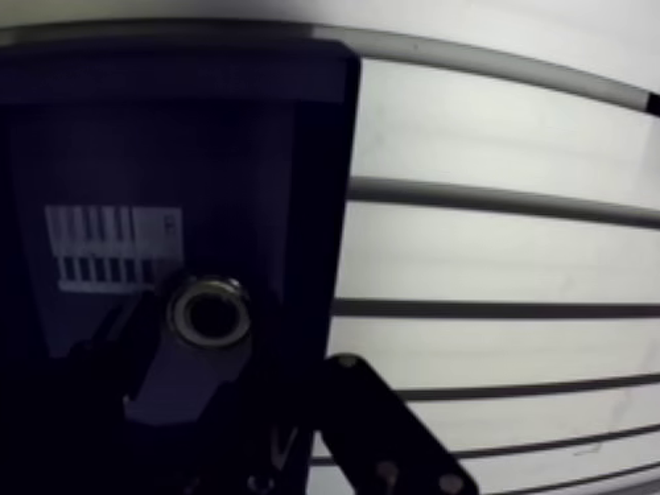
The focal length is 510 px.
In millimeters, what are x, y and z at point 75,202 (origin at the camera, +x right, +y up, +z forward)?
(-86, 16, 157)

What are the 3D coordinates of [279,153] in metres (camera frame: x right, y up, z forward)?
(-0.016, 0.030, 0.158)

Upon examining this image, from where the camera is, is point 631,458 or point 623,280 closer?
point 623,280

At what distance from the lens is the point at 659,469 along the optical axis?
31.7 cm

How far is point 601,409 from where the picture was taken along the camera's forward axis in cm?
25.8

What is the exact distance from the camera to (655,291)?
216mm

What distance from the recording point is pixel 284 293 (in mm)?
182

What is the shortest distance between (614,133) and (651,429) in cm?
23.1

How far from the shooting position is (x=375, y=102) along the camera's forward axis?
0.525ft

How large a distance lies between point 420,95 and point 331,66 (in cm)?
4.7

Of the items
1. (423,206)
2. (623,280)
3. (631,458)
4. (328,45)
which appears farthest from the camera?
(631,458)

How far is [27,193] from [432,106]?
0.142 metres

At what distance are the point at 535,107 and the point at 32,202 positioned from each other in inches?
7.12

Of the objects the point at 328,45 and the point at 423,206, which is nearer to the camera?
the point at 328,45

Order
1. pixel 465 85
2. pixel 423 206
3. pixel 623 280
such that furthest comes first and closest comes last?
pixel 623 280 > pixel 423 206 > pixel 465 85

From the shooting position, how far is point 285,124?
15.3 centimetres

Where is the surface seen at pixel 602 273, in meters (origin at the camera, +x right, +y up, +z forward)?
(0.124, -0.011, 0.206)

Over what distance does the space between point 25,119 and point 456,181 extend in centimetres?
15.0

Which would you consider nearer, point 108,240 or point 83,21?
point 83,21

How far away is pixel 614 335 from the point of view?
228 mm

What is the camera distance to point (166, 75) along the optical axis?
11.9 cm

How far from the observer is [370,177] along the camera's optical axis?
0.584 ft
